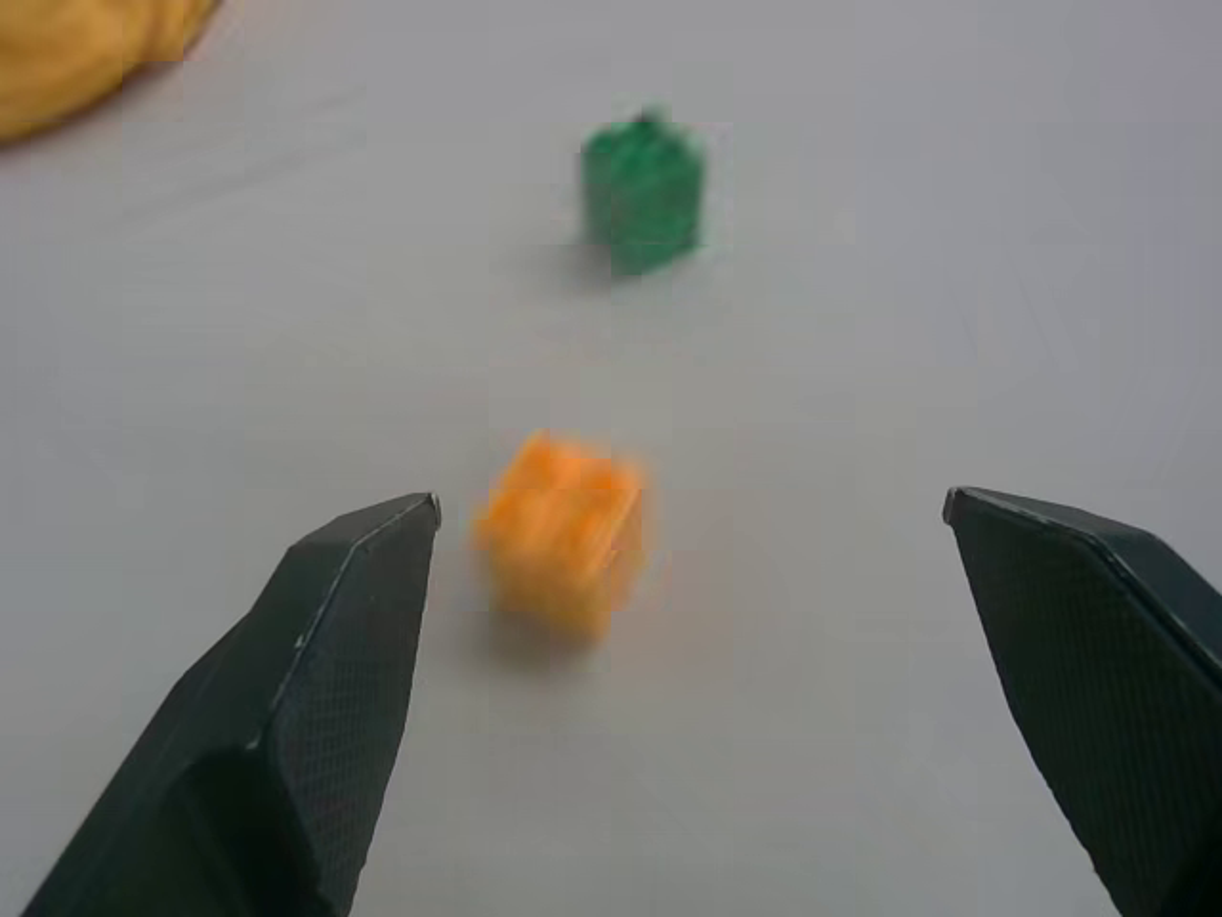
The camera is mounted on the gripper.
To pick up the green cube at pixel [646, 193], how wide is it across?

Roughly 44 millimetres.

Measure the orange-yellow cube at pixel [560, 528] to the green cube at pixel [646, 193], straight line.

Roughly 130 millimetres.

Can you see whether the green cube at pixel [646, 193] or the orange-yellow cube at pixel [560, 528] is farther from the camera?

The green cube.

